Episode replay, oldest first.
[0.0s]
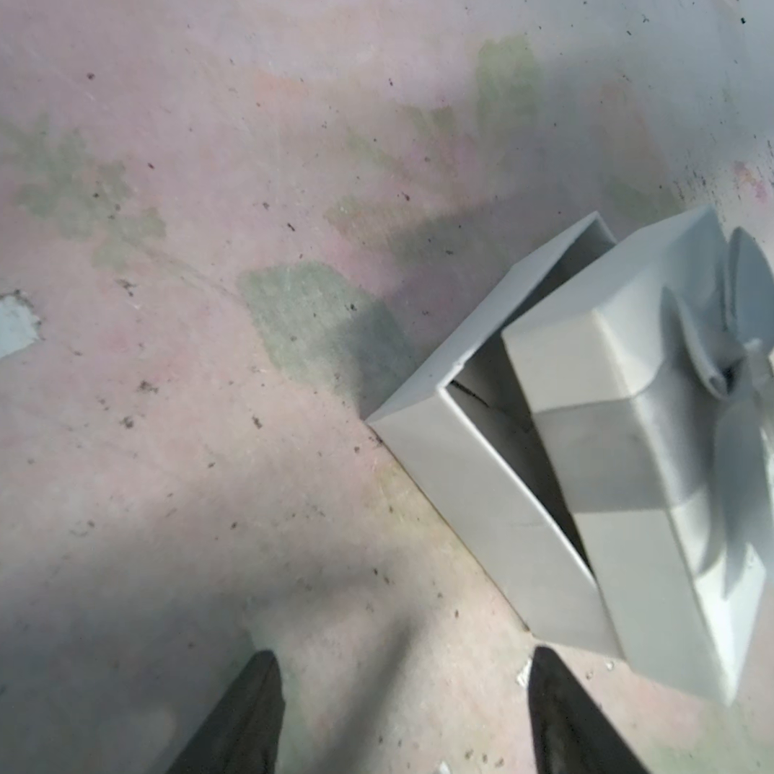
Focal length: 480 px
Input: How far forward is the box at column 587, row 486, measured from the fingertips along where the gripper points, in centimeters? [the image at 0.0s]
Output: 1.1 centimetres
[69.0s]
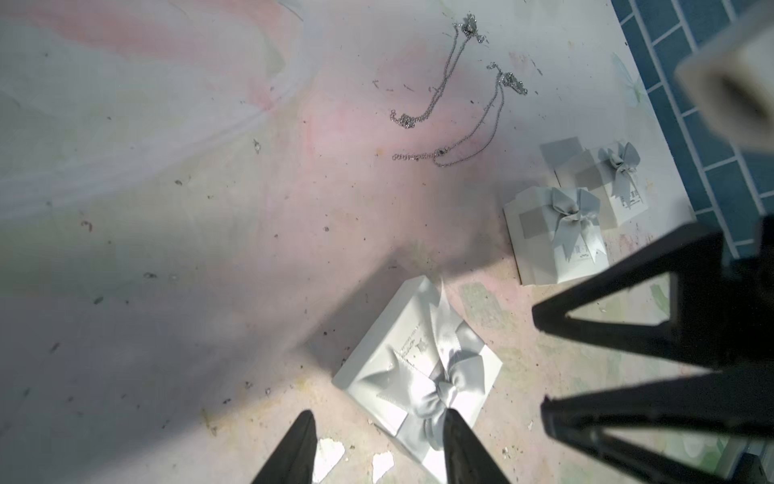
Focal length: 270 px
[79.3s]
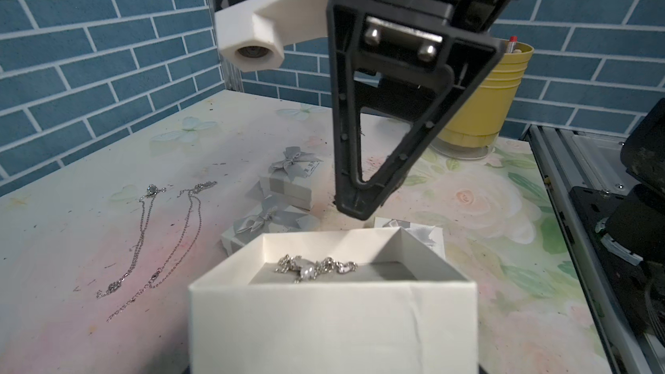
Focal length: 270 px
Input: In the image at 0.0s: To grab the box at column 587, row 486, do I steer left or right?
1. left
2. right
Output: 2
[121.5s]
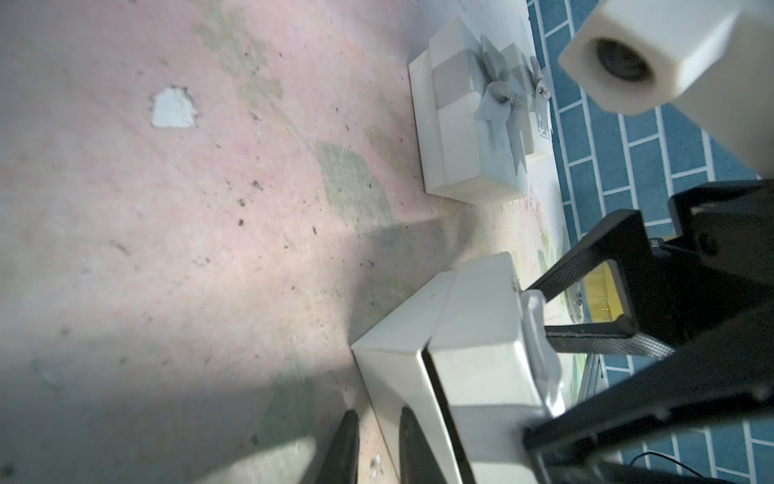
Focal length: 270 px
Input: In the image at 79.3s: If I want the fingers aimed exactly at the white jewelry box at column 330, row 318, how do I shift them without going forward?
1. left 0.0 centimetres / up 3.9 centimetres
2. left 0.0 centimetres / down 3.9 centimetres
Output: 1
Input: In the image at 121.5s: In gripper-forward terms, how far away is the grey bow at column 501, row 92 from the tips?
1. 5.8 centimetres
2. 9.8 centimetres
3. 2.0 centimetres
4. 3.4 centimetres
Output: 2
